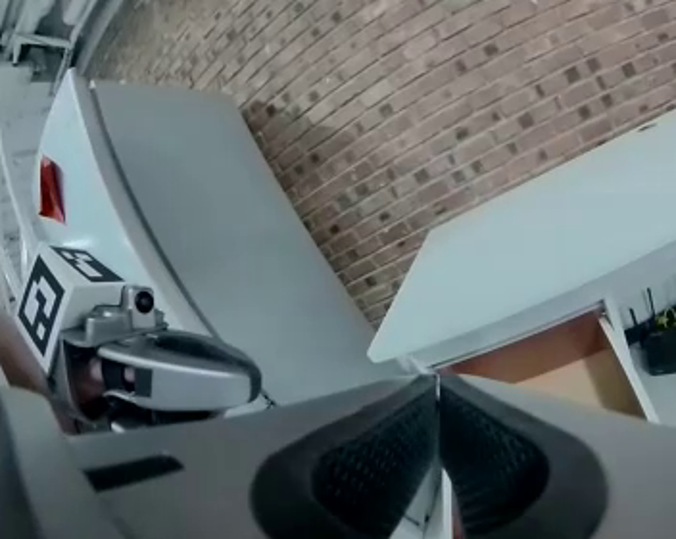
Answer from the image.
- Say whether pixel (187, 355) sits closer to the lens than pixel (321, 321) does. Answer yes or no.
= yes
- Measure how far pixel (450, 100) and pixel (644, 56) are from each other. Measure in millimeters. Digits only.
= 648
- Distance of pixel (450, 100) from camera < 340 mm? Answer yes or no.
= no
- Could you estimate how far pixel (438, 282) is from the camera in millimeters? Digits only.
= 516
